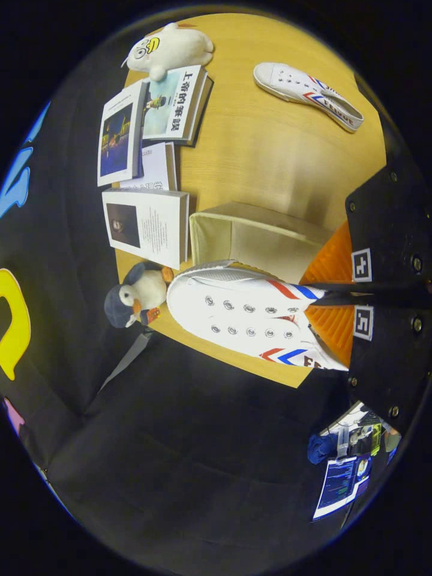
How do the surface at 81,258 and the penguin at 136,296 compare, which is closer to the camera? penguin at 136,296
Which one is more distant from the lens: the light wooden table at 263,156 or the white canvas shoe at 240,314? light wooden table
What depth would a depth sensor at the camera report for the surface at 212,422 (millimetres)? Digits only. 752
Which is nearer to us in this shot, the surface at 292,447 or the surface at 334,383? surface at 292,447
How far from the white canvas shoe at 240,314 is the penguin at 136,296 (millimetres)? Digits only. 374
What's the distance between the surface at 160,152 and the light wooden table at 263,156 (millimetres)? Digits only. 229
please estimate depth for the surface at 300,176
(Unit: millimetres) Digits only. 289
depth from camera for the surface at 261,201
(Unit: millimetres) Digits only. 352
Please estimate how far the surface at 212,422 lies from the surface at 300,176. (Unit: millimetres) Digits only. 960
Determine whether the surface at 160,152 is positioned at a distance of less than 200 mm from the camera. no
